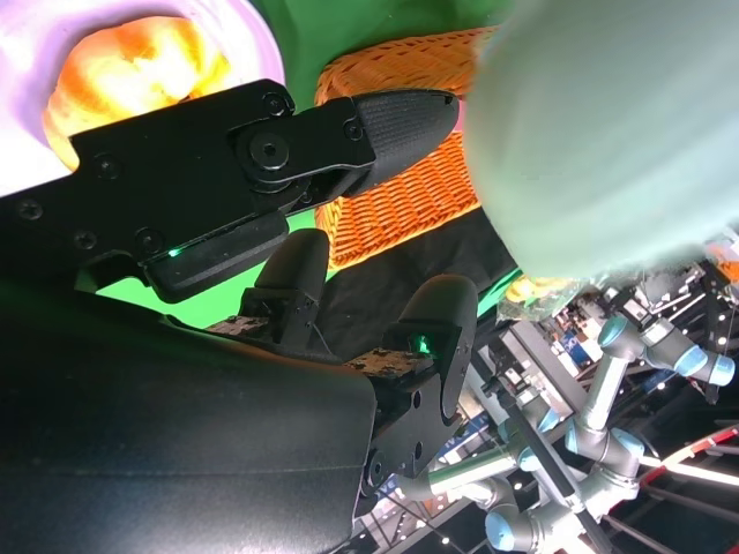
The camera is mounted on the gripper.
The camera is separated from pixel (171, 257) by 7 cm.
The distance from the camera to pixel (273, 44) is 26 cm.
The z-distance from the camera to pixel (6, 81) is 21 cm.
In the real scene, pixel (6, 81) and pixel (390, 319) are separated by 77 cm, point to point.
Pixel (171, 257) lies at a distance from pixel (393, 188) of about 40 cm.
